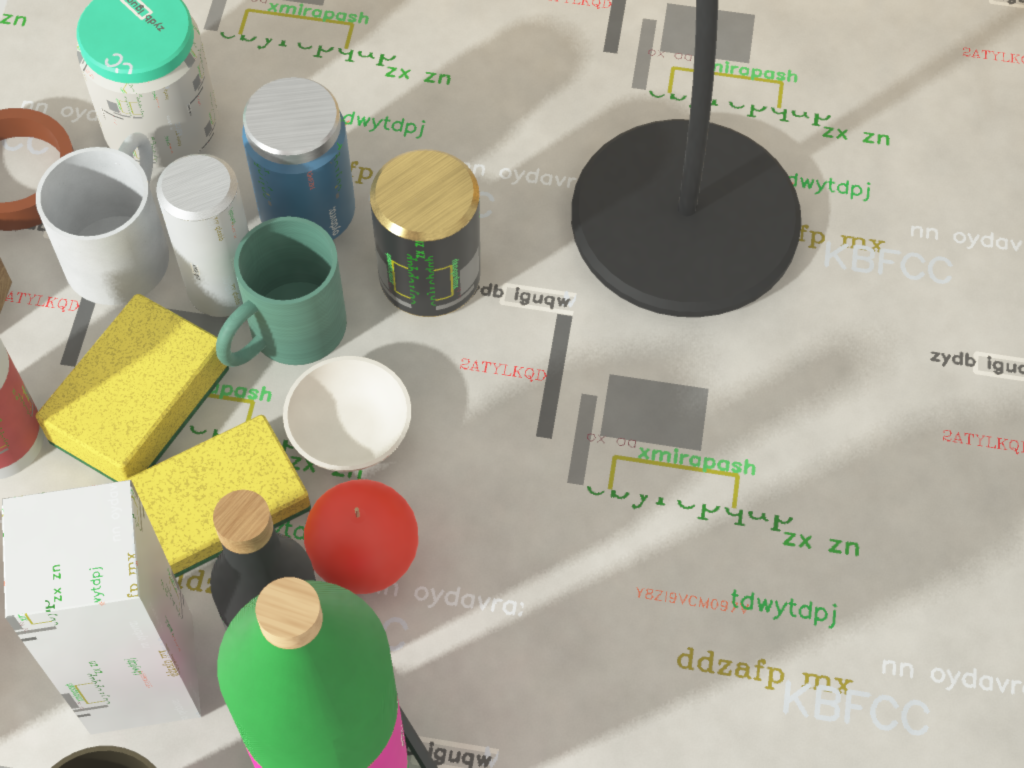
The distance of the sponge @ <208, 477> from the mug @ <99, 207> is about 0.8 feet.
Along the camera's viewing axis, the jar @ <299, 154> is 3.8 feet out.
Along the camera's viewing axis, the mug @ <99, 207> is 4.1 feet out.
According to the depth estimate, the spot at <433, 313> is 4.0 feet from the camera.
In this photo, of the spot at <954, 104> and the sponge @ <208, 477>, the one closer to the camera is the sponge @ <208, 477>.
